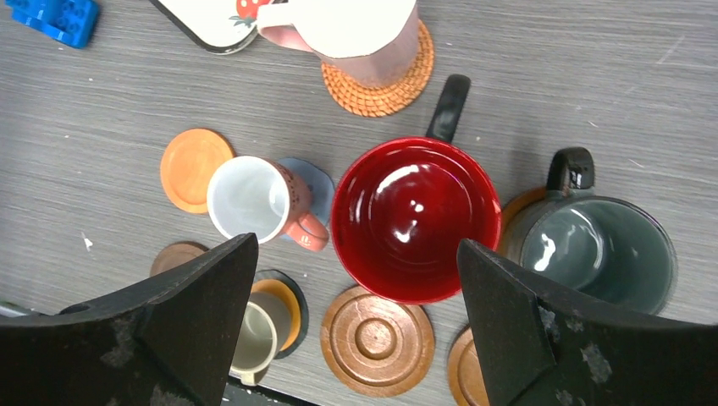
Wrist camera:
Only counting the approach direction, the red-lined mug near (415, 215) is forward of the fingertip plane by 12 cm.
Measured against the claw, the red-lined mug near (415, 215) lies right.
